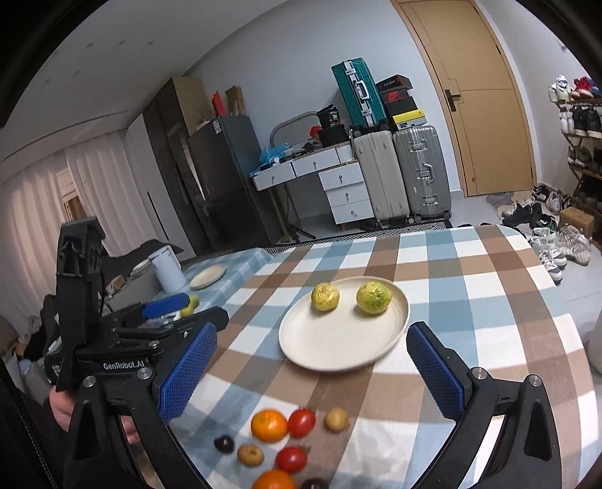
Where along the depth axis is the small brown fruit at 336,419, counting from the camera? approximately 0.6 ft
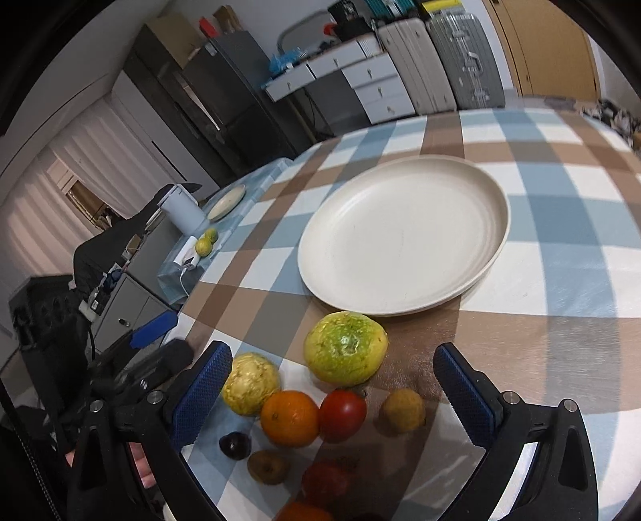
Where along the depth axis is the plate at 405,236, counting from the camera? approximately 0.7 ft
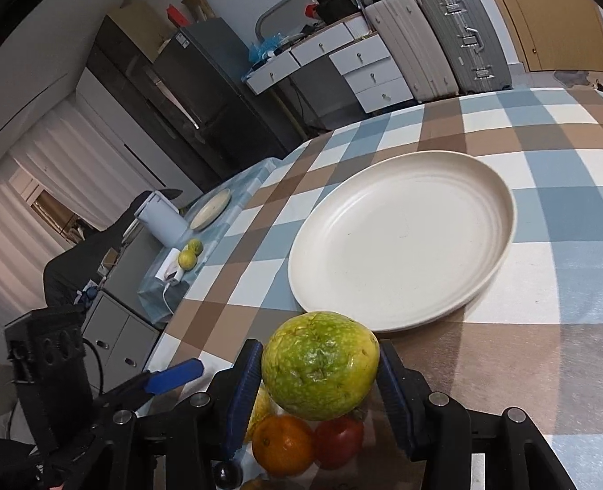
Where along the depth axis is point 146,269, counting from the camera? approximately 3.8 ft
